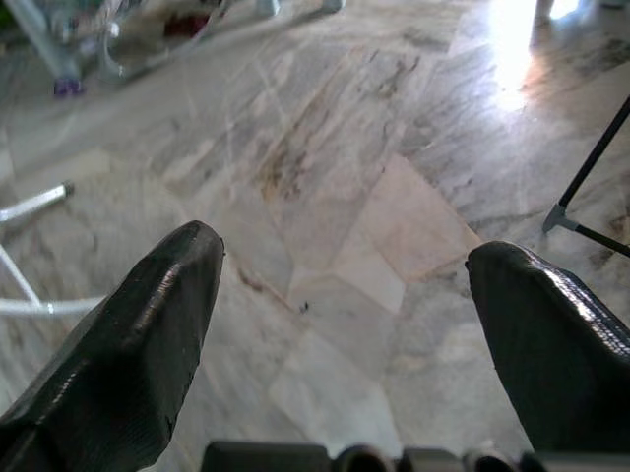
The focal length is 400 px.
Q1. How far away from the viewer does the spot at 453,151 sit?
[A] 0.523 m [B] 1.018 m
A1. B

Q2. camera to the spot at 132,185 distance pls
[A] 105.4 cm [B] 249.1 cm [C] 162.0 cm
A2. A

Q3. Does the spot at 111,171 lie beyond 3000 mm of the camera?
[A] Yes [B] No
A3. B

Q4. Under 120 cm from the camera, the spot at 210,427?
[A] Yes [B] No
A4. A

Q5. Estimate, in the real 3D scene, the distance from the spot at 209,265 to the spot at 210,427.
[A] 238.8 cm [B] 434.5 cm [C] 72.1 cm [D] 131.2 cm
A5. C

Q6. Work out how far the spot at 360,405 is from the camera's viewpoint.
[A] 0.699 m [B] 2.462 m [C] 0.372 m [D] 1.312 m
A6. A

